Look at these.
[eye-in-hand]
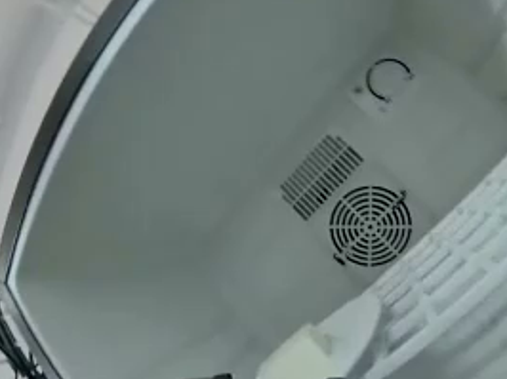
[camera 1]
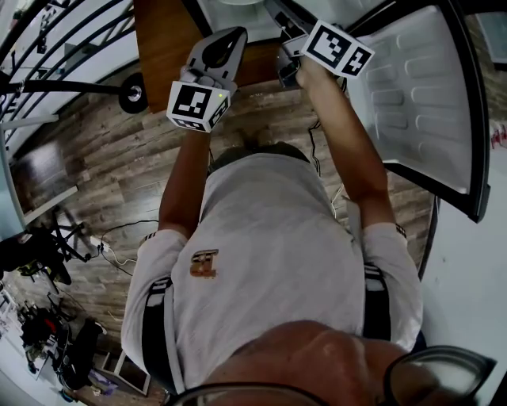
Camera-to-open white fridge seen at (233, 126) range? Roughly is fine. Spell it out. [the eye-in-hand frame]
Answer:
twenty-four centimetres
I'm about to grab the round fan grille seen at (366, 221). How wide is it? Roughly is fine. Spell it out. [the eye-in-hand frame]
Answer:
nine centimetres
